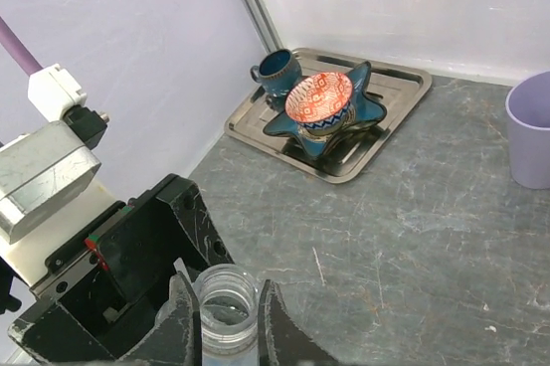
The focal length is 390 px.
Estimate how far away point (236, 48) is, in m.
0.862
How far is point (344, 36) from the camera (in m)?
0.762
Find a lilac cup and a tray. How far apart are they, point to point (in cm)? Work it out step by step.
Lilac cup: pixel (536, 130), depth ≈ 40.2 cm
Tray: pixel (402, 90), depth ≈ 67.0 cm
Difference across the image ≈ 14.4 cm
Depth difference = 67.0 − 40.2 = 26.8 cm
Total distance = √(difference across the image² + depth difference²) = √(14.4² + 26.8²) = 30.4 cm
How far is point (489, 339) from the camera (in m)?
0.437
